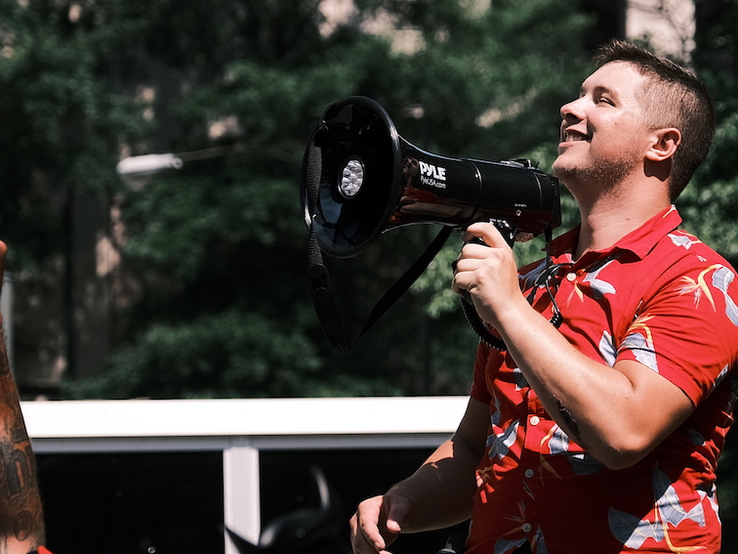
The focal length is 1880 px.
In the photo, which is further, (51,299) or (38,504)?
(51,299)

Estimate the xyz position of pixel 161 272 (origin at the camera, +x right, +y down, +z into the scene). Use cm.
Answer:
(-323, -9, 2963)

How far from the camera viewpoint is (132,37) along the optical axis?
92.7ft

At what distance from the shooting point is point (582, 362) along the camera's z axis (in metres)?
3.16

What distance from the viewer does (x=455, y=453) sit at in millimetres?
3922

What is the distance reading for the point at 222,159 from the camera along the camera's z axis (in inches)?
1104

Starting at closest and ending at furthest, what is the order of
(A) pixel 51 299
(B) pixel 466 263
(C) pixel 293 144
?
(B) pixel 466 263
(C) pixel 293 144
(A) pixel 51 299

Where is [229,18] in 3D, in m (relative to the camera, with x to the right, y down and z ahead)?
(-2.14, -3.99, 28.94)

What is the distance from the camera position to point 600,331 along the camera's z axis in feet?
11.7

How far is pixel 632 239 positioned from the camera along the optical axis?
3.67 meters

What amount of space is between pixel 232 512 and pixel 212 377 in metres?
20.2

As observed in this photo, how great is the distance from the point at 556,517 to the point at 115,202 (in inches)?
1093

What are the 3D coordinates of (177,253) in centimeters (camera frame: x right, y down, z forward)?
(-271, -34, 2689)

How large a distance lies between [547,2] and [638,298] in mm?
25661

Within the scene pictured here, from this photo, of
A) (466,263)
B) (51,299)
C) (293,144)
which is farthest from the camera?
(51,299)

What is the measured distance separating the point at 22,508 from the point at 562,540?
108 centimetres

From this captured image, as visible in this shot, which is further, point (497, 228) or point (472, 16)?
point (472, 16)

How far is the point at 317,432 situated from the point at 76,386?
22199 millimetres

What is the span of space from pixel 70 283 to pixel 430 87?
8.26m

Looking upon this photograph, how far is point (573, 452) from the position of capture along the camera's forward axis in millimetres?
3407

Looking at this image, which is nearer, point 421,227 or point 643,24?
point 421,227

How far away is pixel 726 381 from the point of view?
3.52 metres

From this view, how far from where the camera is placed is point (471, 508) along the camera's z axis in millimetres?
3899
